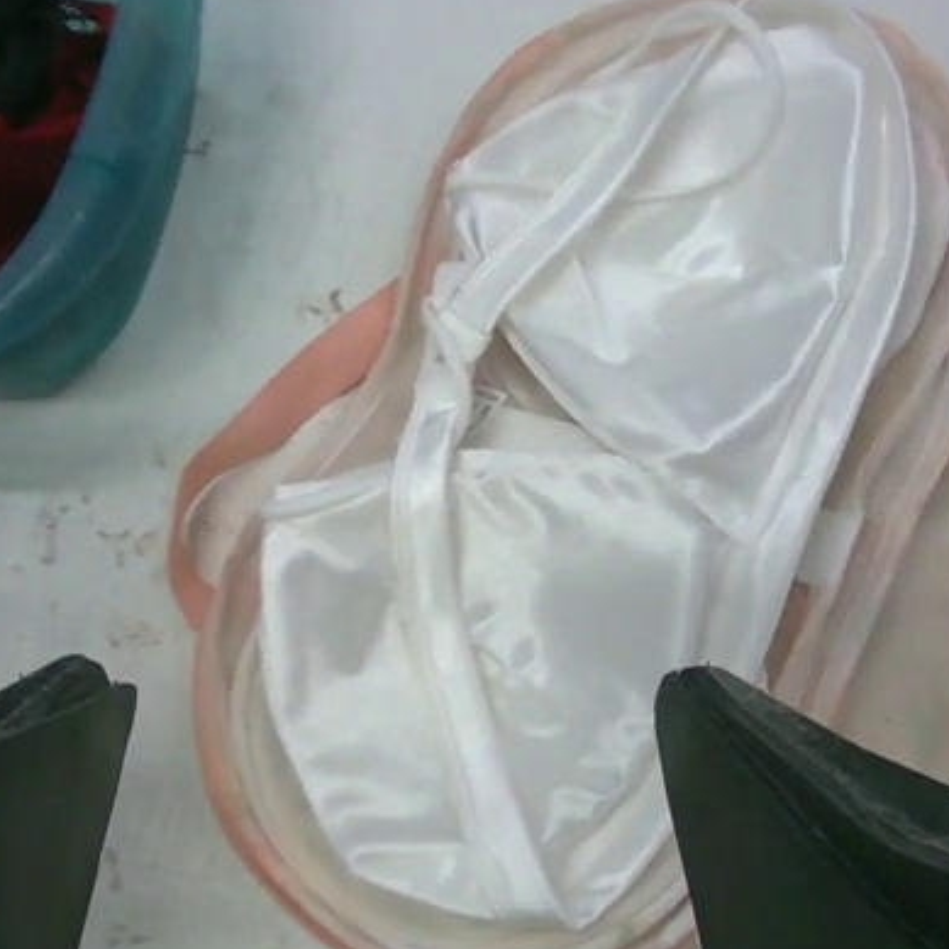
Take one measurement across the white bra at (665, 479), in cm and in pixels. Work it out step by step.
Physical span ≈ 13.1 cm
Edges: (416, 340), (806, 557)
Span in pixels = √((806 - 416)² + (557 - 340)²) = 446 px
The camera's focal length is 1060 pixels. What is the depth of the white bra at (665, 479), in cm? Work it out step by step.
Distance = focal length · physical span / span in pixels = 1060 · 13.1 / 446 = 31.1 cm
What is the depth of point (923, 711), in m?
0.296
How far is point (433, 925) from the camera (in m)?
0.282
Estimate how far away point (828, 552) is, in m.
0.305
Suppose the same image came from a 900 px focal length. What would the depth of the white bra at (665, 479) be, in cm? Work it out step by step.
Distance = focal length · physical span / span in pixels = 900 · 13.1 / 446 = 26.4 cm
